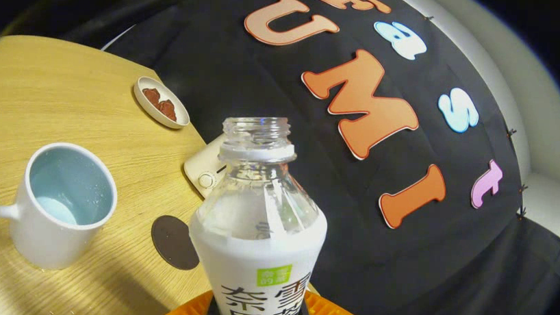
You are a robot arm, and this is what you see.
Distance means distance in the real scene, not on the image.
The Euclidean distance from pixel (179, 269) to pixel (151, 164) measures 23.3 centimeters.
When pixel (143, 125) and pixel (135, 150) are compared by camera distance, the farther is pixel (143, 125).
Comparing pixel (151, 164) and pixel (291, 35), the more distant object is pixel (291, 35).
